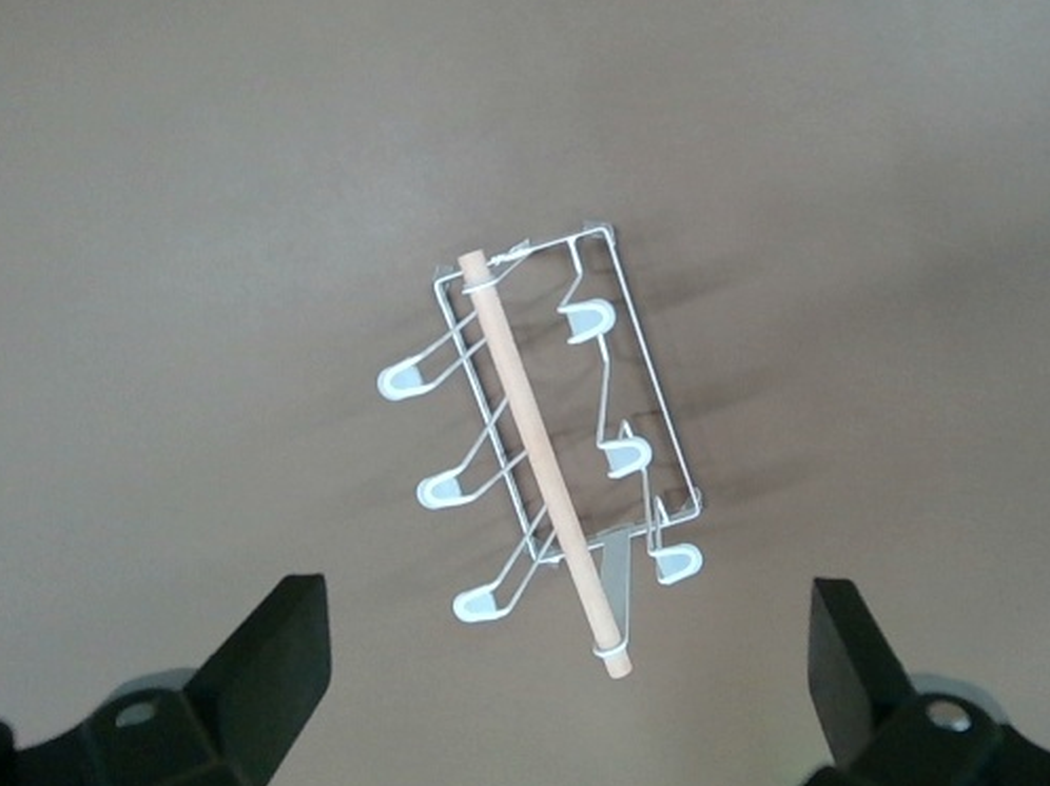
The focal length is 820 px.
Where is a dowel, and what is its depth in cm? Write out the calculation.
Pixel: (483, 298)
Edges: (468, 253), (621, 675)
Size in the image = √((621 − 468)² + (675 − 253)²) = 449 px
True size ≈ 24.8 cm
Depth = focal length × true size ÷ size in the image = 820 × 24.8 ÷ 449 = 45.3 cm
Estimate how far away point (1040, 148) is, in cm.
57.8
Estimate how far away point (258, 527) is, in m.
0.632
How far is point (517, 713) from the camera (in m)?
0.655
